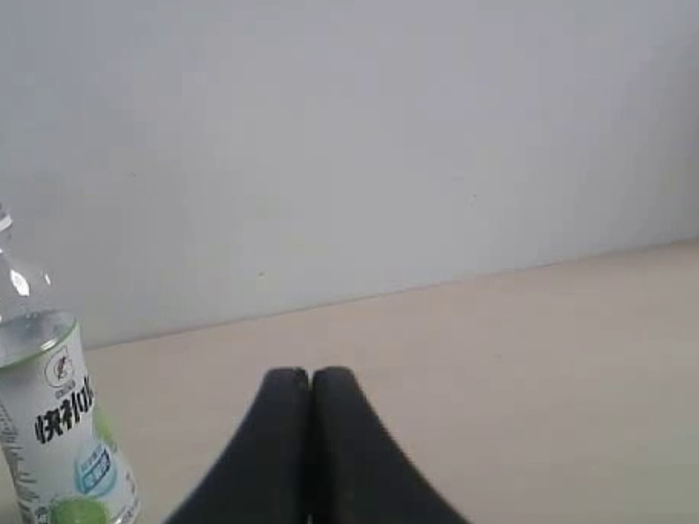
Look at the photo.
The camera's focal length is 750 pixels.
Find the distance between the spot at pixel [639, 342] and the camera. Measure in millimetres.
580
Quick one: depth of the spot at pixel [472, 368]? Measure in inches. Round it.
23
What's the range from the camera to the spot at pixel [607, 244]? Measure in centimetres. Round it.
73
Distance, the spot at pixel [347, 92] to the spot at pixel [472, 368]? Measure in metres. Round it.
0.26
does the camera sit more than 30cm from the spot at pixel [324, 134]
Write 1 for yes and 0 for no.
1
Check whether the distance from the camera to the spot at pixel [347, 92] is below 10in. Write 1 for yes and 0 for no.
0
